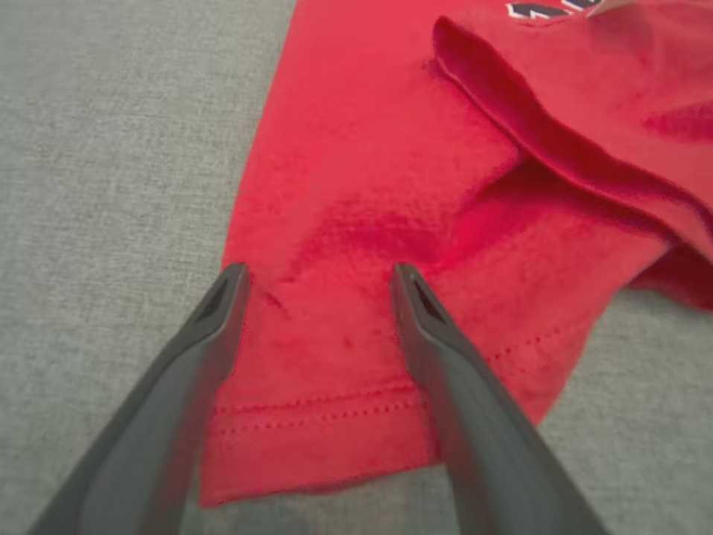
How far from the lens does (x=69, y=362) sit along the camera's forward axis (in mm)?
83

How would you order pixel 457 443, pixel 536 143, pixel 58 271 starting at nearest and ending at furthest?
1. pixel 457 443
2. pixel 58 271
3. pixel 536 143

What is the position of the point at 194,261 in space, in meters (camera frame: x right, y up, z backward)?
(-0.047, 0.002, -0.100)

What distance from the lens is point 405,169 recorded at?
0.361ft

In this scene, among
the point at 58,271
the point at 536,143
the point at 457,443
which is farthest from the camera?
the point at 536,143

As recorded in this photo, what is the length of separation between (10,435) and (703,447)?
0.176 metres

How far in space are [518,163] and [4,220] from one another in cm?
15.9

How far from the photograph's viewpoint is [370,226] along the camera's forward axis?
10.5 cm

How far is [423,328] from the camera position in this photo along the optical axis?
84mm

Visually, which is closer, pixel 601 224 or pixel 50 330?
pixel 50 330

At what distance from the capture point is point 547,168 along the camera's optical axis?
120 millimetres

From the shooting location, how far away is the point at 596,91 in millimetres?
128

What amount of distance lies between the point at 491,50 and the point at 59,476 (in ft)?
0.535

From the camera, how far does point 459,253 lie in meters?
0.112

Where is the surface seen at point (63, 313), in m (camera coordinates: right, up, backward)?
(-0.078, -0.013, -0.087)

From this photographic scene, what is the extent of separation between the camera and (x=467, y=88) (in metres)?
0.122

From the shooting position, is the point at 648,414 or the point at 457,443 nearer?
the point at 457,443

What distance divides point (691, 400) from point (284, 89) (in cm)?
16.1

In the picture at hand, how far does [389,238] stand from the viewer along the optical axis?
4.20 inches

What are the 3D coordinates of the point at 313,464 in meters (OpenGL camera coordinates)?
(-0.010, -0.045, -0.084)

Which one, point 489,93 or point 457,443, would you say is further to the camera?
point 489,93

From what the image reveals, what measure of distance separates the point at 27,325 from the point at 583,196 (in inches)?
6.33

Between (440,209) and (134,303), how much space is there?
0.089m
